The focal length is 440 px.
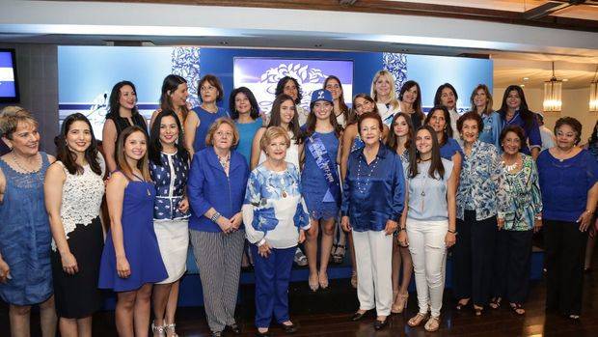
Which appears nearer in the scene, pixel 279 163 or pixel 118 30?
pixel 279 163

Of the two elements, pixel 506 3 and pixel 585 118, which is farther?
pixel 585 118

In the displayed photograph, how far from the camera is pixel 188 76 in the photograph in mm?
6609

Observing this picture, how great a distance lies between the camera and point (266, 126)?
11.4 feet

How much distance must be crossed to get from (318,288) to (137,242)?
1.67 metres

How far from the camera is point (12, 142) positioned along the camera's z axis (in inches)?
102

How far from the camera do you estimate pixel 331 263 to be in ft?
13.2

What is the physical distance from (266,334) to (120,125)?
2.00 meters

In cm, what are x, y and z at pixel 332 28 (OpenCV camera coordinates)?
(42, -175, 551)

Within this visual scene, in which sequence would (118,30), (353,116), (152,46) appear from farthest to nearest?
(152,46) → (118,30) → (353,116)

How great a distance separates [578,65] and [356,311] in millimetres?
9576

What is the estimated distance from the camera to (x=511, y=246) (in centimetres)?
380

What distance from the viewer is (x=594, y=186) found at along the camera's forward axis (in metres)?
3.57

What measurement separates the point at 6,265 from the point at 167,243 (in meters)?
0.91

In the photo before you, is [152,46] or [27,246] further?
[152,46]

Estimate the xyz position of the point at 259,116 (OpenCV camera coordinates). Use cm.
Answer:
(-34, -45, 380)

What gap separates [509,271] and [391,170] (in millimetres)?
1553

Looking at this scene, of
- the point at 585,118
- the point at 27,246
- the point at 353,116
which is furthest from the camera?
the point at 585,118

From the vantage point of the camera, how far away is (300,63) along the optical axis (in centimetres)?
691

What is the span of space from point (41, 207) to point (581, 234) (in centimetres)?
397

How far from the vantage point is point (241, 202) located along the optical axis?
3.22 metres

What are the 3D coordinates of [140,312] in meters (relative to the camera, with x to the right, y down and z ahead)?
(-1.04, 0.94, 2.89)

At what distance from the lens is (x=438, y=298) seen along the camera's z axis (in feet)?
11.4
